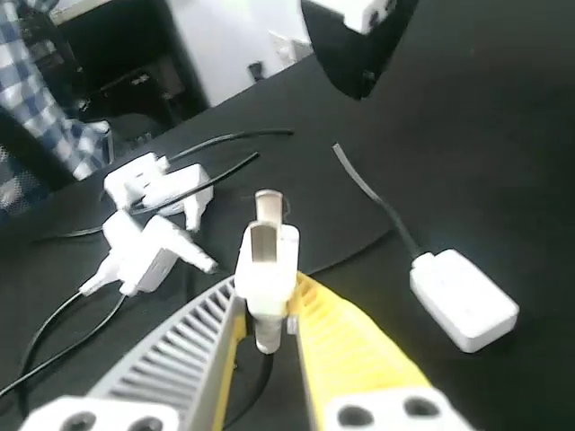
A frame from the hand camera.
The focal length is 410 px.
- If you measured from the camera, would the white plug at (267, 255) or the surface at (155, 131) be closer? Tell me briefly.
- The white plug at (267, 255), by the look of it.
- I'm wondering how far the surface at (75, 219) is from the white plug at (267, 255). Tell me briefly.
- ~33.0 centimeters
- From where this photo was taken, how far away is the surface at (180, 83)? Answer in a sentence.
- Its depth is about 156.6 centimeters.
- How far from the camera would you say the surface at (145, 260) is? Tell me briefly.
- Estimated at 28.4 centimeters.
- please estimate depth for the surface at (75, 219)
Tell me briefly.
- Depth: 38.2 centimeters.
- What depth would a depth sensor at the camera report for the surface at (89, 191)? Tell me briefly.
- About 40.9 centimeters.
- hey which is further back, the surface at (61, 38) or the surface at (100, 348)
Tell me briefly.
- Farther: the surface at (61, 38)
- What distance separates the surface at (180, 83) from the surface at (155, 131)? Tell me briefly.
- approx 62.0 centimeters
